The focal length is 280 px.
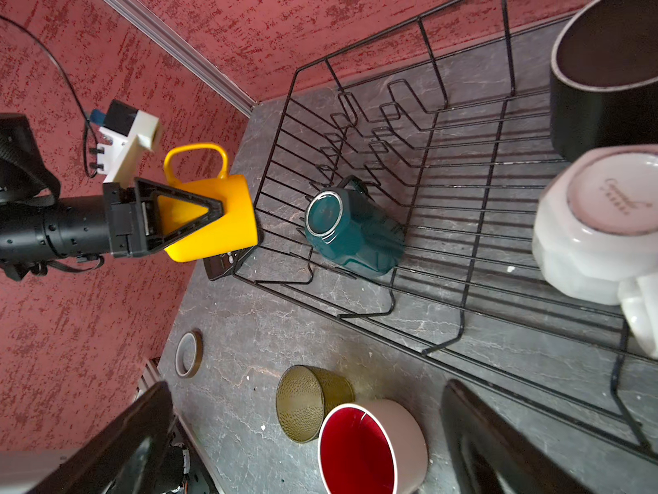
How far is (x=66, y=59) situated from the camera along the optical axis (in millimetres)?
494

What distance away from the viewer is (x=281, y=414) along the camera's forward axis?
0.326m

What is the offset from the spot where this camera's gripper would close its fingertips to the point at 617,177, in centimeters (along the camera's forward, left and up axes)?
(7.5, -16.9, 8.5)

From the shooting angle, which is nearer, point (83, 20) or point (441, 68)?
point (441, 68)

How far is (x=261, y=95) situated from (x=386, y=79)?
1.351ft

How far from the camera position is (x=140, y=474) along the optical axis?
0.078 meters

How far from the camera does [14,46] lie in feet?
1.445

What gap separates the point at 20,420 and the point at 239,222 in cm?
72.7

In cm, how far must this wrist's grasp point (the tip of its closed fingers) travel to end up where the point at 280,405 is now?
27.2

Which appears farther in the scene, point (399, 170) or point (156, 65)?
point (156, 65)

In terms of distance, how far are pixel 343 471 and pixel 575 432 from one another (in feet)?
0.674

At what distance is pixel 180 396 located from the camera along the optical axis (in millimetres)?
586

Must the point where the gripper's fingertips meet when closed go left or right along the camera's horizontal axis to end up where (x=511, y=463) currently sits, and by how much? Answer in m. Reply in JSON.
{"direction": "right", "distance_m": 0.050}

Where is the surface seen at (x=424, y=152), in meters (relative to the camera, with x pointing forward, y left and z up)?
(0.401, -0.131, 0.125)

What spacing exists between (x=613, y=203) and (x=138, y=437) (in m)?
0.241

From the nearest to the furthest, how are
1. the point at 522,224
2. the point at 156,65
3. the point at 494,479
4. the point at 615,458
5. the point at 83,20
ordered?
the point at 494,479
the point at 615,458
the point at 522,224
the point at 83,20
the point at 156,65

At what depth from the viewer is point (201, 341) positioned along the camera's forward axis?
0.594 meters

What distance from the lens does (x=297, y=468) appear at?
38.2cm

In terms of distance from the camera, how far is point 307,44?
1.715ft

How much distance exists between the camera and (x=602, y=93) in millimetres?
199

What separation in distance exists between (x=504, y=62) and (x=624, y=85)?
21.9 cm

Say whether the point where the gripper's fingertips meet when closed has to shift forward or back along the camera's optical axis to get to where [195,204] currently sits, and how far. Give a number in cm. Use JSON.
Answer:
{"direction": "forward", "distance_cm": 16.2}

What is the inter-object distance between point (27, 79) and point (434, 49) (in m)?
0.737

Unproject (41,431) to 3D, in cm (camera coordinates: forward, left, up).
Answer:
(57.0, 65.0, -39.0)

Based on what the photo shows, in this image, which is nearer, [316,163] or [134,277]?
[316,163]

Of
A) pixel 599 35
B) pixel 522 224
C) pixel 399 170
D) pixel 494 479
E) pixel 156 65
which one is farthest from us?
pixel 156 65

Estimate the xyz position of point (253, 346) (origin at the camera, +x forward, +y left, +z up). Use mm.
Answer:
(495, 138, -167)
